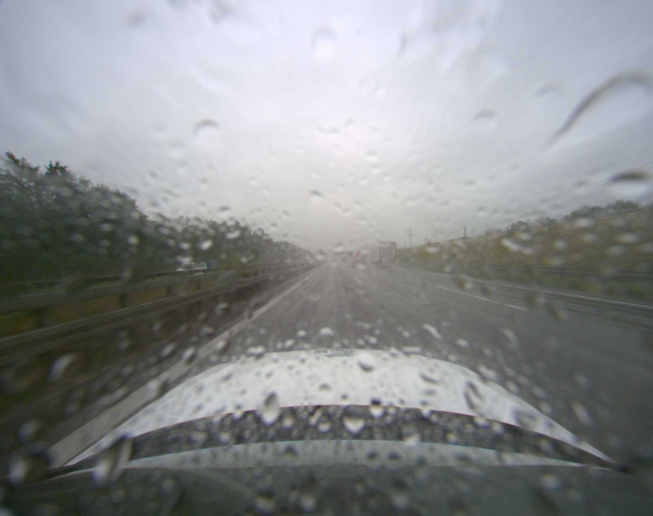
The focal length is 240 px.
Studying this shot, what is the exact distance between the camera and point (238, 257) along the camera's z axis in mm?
11280

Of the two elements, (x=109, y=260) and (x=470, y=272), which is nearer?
(x=470, y=272)

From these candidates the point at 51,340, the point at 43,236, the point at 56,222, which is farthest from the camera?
the point at 56,222

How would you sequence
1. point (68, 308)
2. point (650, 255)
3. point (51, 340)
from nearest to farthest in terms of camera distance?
point (51, 340), point (68, 308), point (650, 255)

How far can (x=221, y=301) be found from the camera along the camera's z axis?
331 inches

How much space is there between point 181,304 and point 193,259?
49.8 m

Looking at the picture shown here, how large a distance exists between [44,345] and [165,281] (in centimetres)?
276

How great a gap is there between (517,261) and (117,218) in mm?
48829

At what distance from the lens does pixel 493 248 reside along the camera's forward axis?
28.4 m

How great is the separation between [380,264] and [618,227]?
942 inches

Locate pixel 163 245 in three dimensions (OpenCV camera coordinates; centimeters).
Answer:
(-2910, -193, 4252)

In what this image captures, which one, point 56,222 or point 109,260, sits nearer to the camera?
point 56,222

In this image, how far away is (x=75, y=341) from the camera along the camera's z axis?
3.59m

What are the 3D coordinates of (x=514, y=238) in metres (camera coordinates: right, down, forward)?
(20.41, -1.97, 27.21)

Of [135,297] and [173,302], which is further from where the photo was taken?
[135,297]

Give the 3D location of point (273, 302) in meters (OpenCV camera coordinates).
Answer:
(-2.05, 1.61, 8.68)

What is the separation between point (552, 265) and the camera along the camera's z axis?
57.2 feet

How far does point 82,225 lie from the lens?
1133 inches

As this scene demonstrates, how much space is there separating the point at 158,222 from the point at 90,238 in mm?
15347

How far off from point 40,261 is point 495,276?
135 feet

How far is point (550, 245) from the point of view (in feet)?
67.7

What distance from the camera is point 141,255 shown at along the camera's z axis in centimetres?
3762

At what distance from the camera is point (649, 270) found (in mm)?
9908
